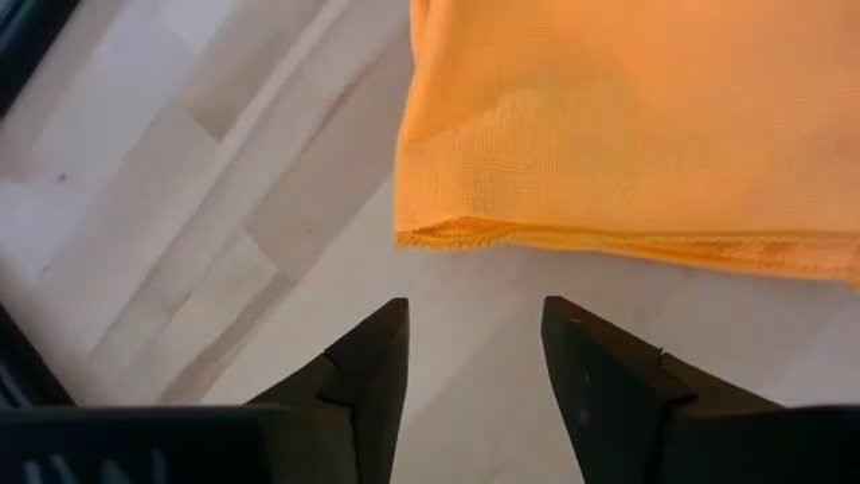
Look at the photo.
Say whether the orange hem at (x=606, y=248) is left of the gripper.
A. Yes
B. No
B
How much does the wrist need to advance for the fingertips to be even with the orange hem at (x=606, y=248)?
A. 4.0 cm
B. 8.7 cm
B
